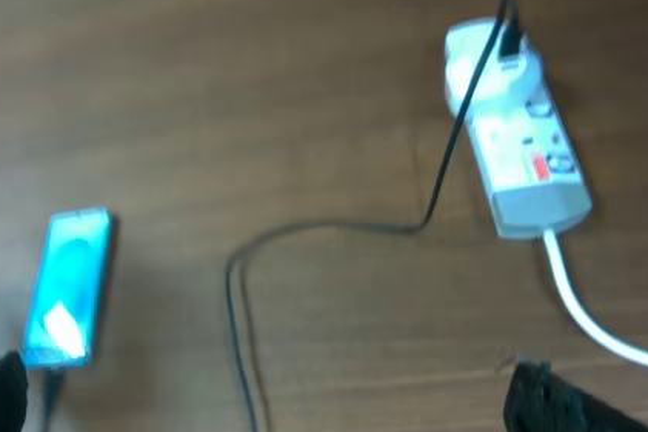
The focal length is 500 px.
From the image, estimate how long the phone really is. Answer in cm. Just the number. 14.9
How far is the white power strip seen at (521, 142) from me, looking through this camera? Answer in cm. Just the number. 38.9
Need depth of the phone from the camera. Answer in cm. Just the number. 43.6
